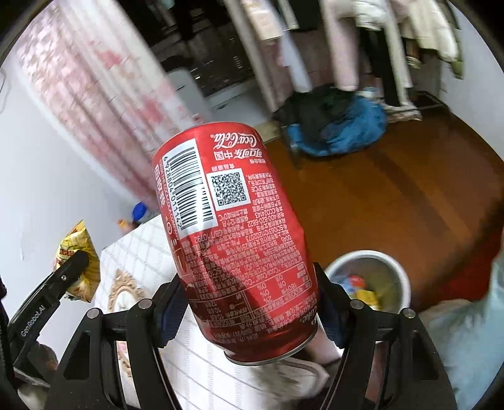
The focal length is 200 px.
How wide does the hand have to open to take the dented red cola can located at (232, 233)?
My estimate is 6.2 centimeters.
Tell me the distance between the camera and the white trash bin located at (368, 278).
I'd estimate 50.4 centimeters.
